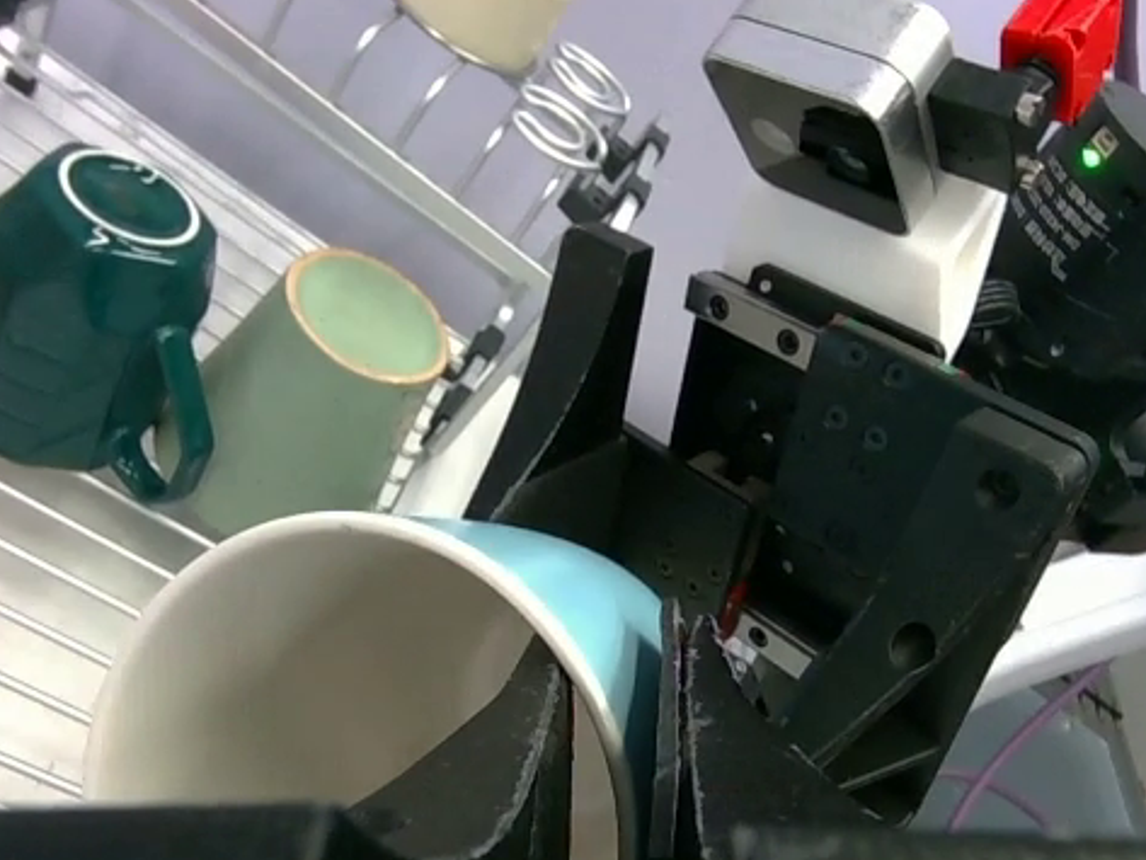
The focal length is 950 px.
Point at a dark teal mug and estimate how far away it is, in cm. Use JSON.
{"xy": [59, 301], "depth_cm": 33.0}
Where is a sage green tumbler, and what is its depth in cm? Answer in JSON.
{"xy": [337, 391], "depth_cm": 37.4}
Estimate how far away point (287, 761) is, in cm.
16.6
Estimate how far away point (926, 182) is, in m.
0.179
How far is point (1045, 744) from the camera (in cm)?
91.8
